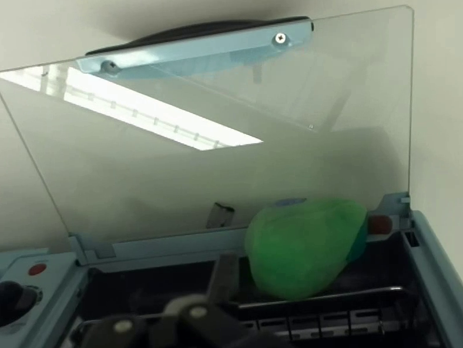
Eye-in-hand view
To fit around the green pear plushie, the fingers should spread 3in.
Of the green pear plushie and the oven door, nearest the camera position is the green pear plushie.
